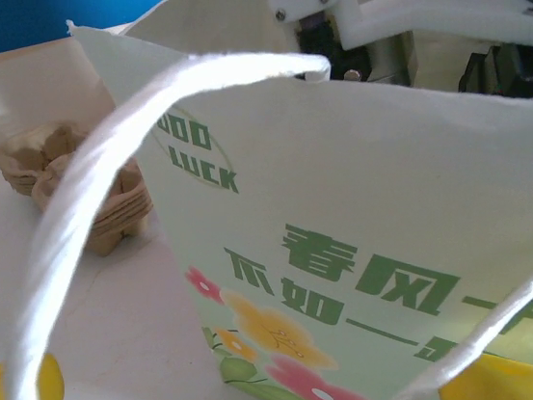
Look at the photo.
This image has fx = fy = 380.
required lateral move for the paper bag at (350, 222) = right
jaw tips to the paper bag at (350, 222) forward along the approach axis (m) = 0.02
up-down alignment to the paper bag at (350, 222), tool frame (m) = up by 0.03
